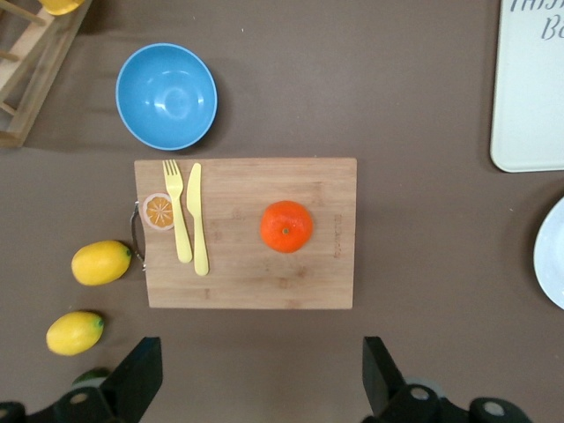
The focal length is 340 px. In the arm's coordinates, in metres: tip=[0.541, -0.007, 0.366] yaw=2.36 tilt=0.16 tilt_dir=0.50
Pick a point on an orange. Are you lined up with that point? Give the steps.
Orange: at (286, 226)
Spot straight below the gripper: (287, 204)
Gap right in the picture ≈ 0.000 m
Gap up in the picture ≈ -0.024 m
Picture right, in the arm's axes = (cos(yaw), sin(yaw)) = (cos(2.36), sin(2.36)) = (-0.710, 0.704)
Picture up, in the arm's axes = (-sin(yaw), cos(yaw)) = (-0.704, -0.710)
Move = gap right × picture right + gap up × picture up = 0.000 × (-0.710, 0.704) + (-0.024) × (-0.704, -0.710) = (0.017, 0.017) m
New position = tip + move = (0.541, -0.007) + (0.017, 0.017) = (0.558, 0.010) m
Length of the move = √(0.017² + 0.017²) = 0.024 m
Lined up (within 0.02 m)? 0.024 ≥ 0.02, so no
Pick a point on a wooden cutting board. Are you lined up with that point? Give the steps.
Wooden cutting board: at (247, 233)
Spot straight below the gripper: (287, 204)
Gap right in the picture ≈ -0.063 m
Gap up in the picture ≈ -0.050 m
Picture right, in the arm's axes = (cos(yaw), sin(yaw)) = (cos(2.36), sin(2.36)) = (-0.710, 0.704)
Picture up, in the arm's axes = (-sin(yaw), cos(yaw)) = (-0.704, -0.710)
Move = gap right × picture right + gap up × picture up = -0.063 × (-0.710, 0.704) + (-0.050) × (-0.704, -0.710) = (0.080, -0.009) m
New position = tip + move = (0.541, -0.007) + (0.080, -0.009) = (0.621, -0.016) m
Length of the move = √(0.080² + (-0.009)²) = 0.081 m
Lined up (within 0.02 m)? 0.081 ≥ 0.02, so no
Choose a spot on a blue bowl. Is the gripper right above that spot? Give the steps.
Blue bowl: at (166, 95)
Spot straight below the gripper: (287, 204)
Gap right in the picture ≈ -0.171 m
Gap up in the picture ≈ 0.152 m
Picture right, in the arm's axes = (cos(yaw), sin(yaw)) = (cos(2.36), sin(2.36)) = (-0.710, 0.704)
Picture up, in the arm's axes = (-sin(yaw), cos(yaw)) = (-0.704, -0.710)
Move = gap right × picture right + gap up × picture up = -0.171 × (-0.710, 0.704) + 0.152 × (-0.704, -0.710) = (0.014, -0.228) m
New position = tip + move = (0.541, -0.007) + (0.014, -0.228) = (0.555, -0.235) m
Length of the move = √(0.014² + (-0.228)²) = 0.228 m
Lined up (within 0.02 m)? 0.228 ≥ 0.02, so no
